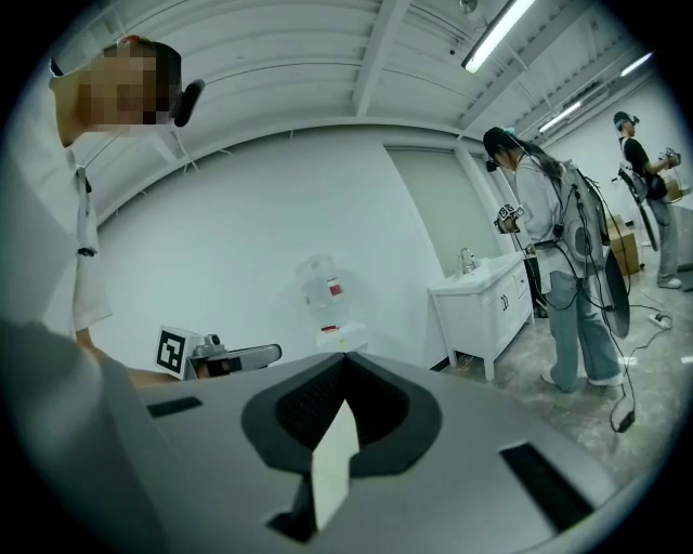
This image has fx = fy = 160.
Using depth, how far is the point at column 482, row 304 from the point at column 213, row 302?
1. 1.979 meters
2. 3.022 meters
1.
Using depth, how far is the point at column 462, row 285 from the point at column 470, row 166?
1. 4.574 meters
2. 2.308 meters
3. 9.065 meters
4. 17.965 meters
2.
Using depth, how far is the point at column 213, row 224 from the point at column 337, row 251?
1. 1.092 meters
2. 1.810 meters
1.
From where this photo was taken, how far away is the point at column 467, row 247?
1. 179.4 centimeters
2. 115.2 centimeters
1.
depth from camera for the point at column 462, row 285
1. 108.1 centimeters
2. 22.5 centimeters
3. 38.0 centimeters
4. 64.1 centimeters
1.
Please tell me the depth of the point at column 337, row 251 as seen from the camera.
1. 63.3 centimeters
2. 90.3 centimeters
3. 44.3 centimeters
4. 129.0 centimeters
4.
